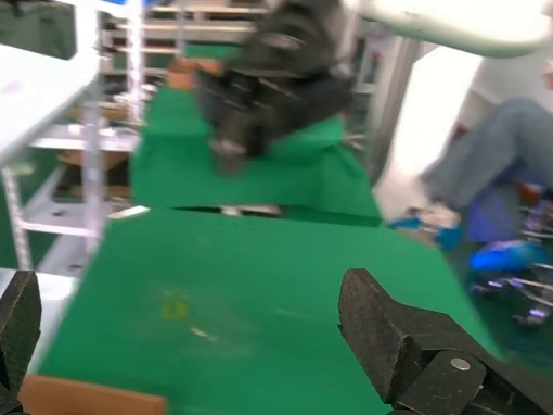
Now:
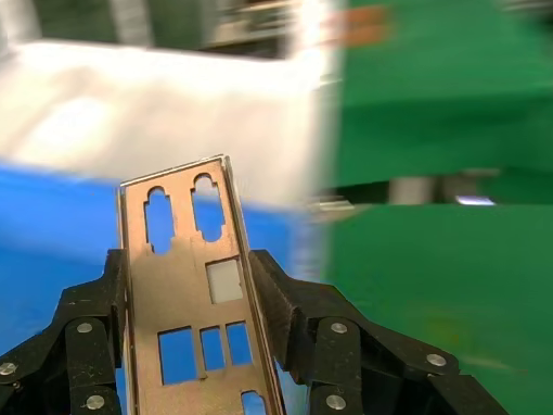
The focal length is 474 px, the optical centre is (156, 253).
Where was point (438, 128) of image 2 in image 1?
[246, 165]
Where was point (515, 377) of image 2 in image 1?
[218, 342]
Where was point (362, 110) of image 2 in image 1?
[184, 140]
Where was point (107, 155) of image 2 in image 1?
out of view
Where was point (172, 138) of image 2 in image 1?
out of view
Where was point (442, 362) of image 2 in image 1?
on the gripper
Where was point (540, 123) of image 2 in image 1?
[322, 171]
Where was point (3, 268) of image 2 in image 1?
out of view
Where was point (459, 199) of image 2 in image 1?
hidden
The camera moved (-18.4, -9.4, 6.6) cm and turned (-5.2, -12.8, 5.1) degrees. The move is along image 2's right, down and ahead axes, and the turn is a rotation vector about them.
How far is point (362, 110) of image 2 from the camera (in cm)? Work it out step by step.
Same point in image 1: (184, 140)
Lens distortion: small
With the camera's turn undone = (184, 140) rotated by (5.2, 12.8, -5.1) degrees = (283, 81)
Parallax in x = 283 - 362 = -79 px
Pixels from centre = 283 - 156 = 127 px
Depth = (focal length * move right - pixels from centre * move ahead) / parallax = (474 * (-18.4) - 127 * 6.6) / (-79) = (-8721.6 - 838.2) / (-79) = -9559.8 / (-79) = 121.0 cm
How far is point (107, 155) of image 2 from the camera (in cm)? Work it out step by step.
Same point in image 1: out of view, so can't triangulate
Depth by eye: about 51.2 cm
